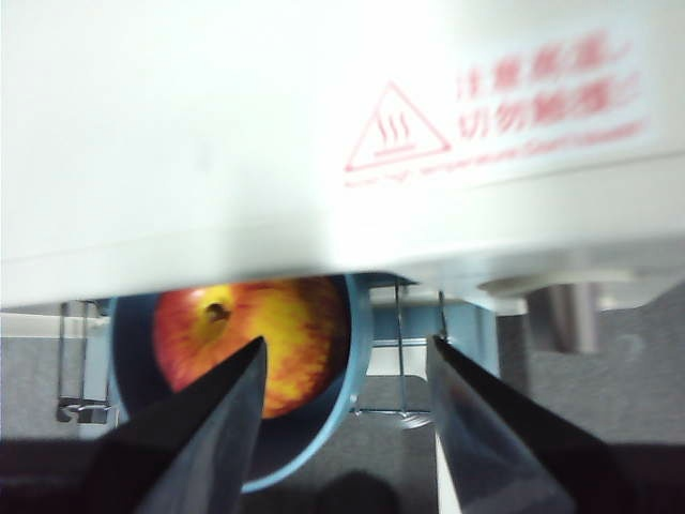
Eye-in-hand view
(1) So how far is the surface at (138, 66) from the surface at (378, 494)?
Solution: The distance separating the surface at (138, 66) and the surface at (378, 494) is roughly 26.3 cm.
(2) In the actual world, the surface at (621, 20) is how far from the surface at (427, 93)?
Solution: The direct distance between the surface at (621, 20) and the surface at (427, 93) works out to 3.1 cm.
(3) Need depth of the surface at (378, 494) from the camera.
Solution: Along the camera's viewing axis, the surface at (378, 494) is 28.8 cm out.
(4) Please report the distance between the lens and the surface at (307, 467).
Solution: Along the camera's viewing axis, the surface at (307, 467) is 30.9 cm out.
